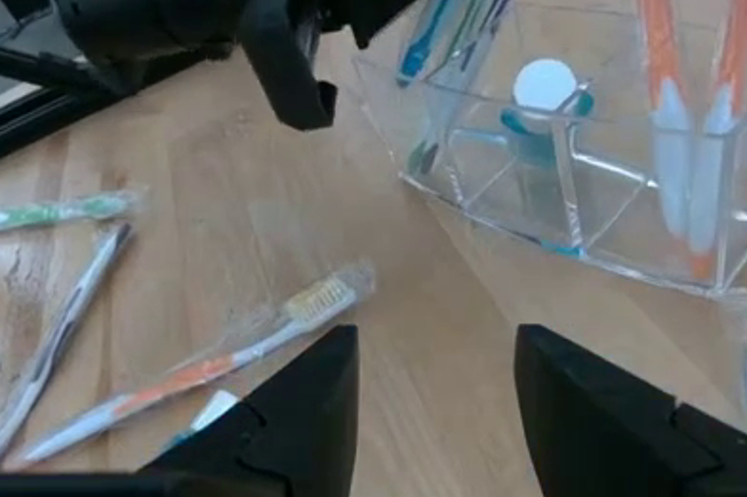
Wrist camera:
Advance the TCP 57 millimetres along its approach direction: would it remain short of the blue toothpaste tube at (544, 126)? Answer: Yep
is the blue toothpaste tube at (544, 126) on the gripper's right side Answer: Yep
